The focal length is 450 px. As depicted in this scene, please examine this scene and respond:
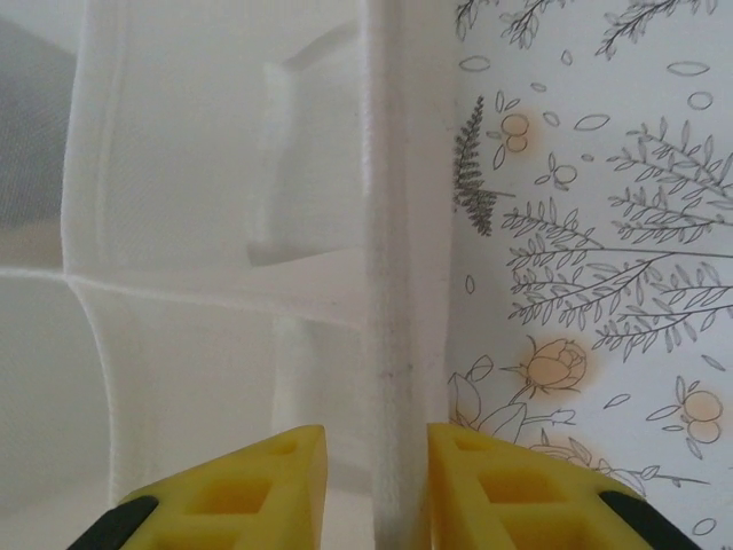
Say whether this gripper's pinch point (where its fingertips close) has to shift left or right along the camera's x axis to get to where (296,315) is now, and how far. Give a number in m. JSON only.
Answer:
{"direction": "left", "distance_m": 0.029}

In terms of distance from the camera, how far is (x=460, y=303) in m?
0.159

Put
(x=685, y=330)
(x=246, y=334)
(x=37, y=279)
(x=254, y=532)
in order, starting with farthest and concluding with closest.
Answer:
(x=37, y=279) → (x=246, y=334) → (x=685, y=330) → (x=254, y=532)

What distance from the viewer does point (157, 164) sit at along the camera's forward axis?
185 millimetres

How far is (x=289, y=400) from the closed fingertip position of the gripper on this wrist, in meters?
0.084

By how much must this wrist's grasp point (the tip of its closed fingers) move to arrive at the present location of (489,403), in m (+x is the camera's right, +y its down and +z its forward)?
(0.041, 0.010, 0.063)

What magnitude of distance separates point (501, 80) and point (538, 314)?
0.083 metres

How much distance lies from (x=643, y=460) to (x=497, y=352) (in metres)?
0.057

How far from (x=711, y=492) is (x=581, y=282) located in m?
0.076

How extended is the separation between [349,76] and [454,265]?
0.261 feet

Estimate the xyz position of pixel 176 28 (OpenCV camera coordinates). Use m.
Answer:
(-0.079, -0.101, 0.181)

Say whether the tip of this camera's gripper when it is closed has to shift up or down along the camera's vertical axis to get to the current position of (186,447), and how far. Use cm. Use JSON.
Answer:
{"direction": "down", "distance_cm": 3.5}

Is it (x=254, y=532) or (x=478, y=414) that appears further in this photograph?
(x=478, y=414)

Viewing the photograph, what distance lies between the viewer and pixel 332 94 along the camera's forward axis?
167mm

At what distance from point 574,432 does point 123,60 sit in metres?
0.228

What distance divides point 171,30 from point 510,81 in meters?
0.137

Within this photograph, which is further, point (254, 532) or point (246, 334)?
point (246, 334)

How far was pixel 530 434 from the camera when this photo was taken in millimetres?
153

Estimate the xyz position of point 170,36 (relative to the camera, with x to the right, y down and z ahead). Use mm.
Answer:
(-82, -98, 182)

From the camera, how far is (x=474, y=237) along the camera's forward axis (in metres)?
0.158

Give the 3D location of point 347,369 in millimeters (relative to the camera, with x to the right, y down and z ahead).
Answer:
(-8, 34, 161)

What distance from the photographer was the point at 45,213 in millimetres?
198

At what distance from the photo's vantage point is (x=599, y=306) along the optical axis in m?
0.148

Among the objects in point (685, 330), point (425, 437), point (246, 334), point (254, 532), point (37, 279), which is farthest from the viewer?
point (37, 279)

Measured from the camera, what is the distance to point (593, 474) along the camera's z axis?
0.223 feet

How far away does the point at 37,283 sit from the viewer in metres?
0.199
